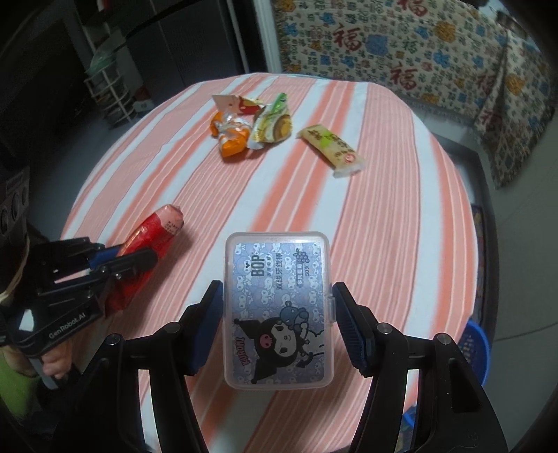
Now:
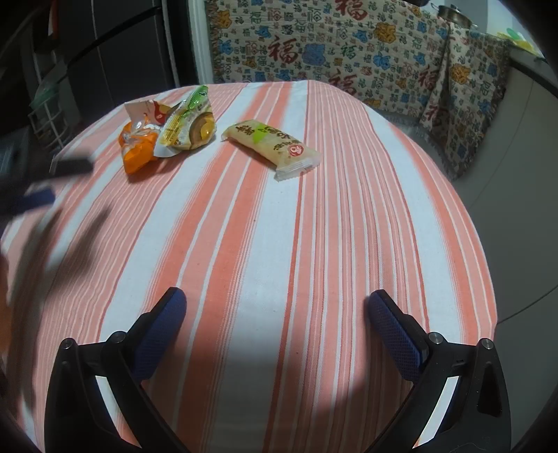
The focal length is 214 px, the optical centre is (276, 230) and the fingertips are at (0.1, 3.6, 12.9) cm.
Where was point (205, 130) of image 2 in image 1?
[284, 129]
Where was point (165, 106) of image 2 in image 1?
[248, 100]
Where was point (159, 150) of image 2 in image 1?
[251, 144]
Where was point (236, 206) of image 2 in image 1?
[307, 194]
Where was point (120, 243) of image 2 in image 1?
[221, 209]
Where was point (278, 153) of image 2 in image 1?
[337, 159]
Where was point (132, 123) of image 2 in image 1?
[222, 114]
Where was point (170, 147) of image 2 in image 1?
[259, 142]
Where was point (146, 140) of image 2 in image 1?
[241, 135]
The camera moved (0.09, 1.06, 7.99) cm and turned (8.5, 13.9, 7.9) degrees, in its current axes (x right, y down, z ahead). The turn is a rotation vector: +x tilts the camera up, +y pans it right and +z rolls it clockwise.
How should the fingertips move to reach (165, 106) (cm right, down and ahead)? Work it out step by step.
Same point in image 1: (248, 100)
Lens distortion: too large to triangulate
Depth ≈ 20.7 cm
Right of the camera ≈ -13.8 cm
Down from the camera ≈ -15.5 cm
From the fingertips = (right, down, depth) − fingertips = (-13.8, -15.5, 20.7) − (0.1, 3.6, 12.9) = (-13.9, -19.1, 7.8) cm
Between the fingers? no
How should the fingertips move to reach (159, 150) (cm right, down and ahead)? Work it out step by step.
Same point in image 1: (251, 144)
Lens distortion: too large to triangulate
Depth ≈ 15.3 cm
Right of the camera ≈ -10.0 cm
Down from the camera ≈ -6.9 cm
From the fingertips = (right, down, depth) − fingertips = (-10.0, -6.9, 15.3) − (0.1, 3.6, 12.9) = (-10.1, -10.5, 2.4) cm
Between the fingers? no
